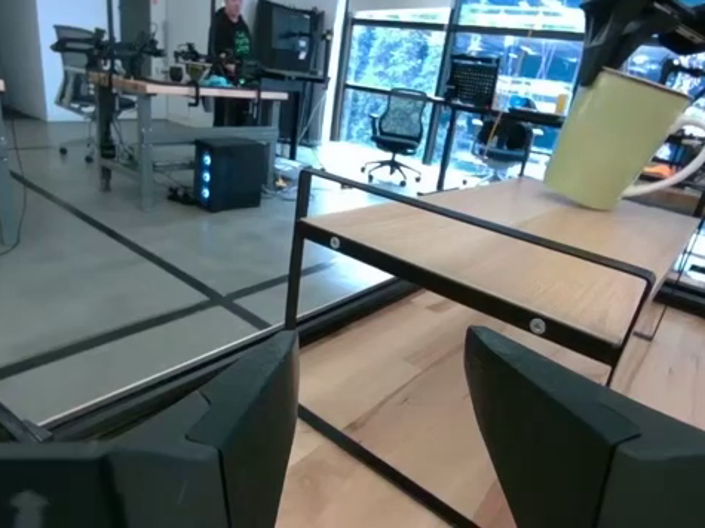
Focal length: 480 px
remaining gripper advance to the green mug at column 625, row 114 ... 34.4 centimeters
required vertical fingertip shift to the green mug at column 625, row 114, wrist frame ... 3.7 centimeters up
